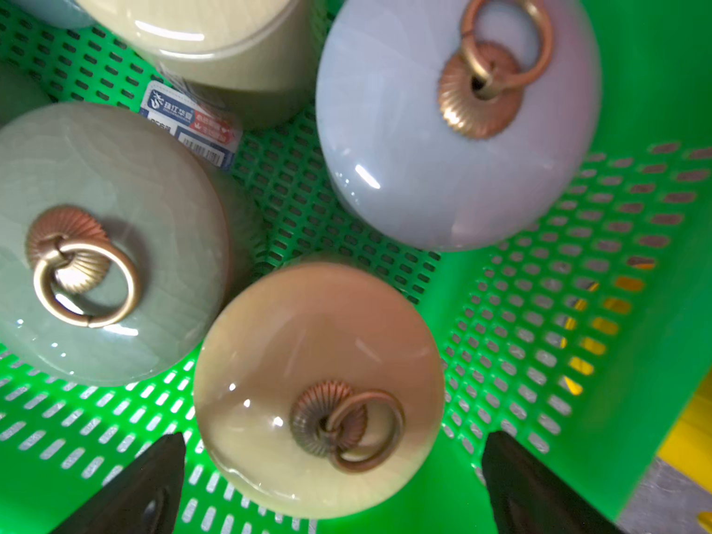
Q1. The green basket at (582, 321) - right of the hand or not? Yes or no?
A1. yes

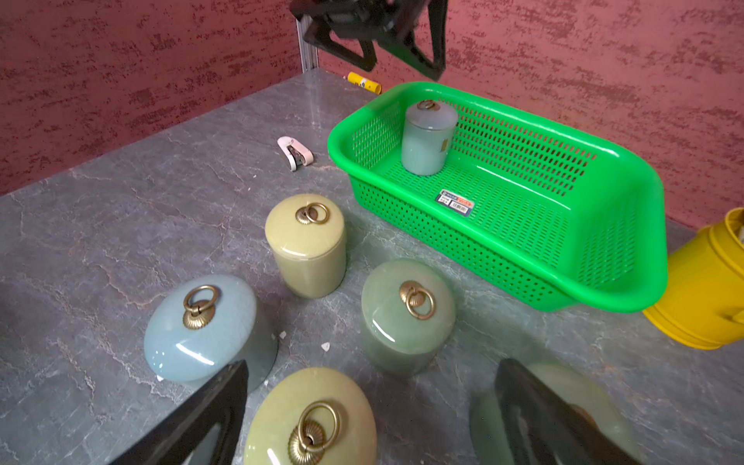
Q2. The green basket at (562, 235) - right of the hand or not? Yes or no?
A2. yes

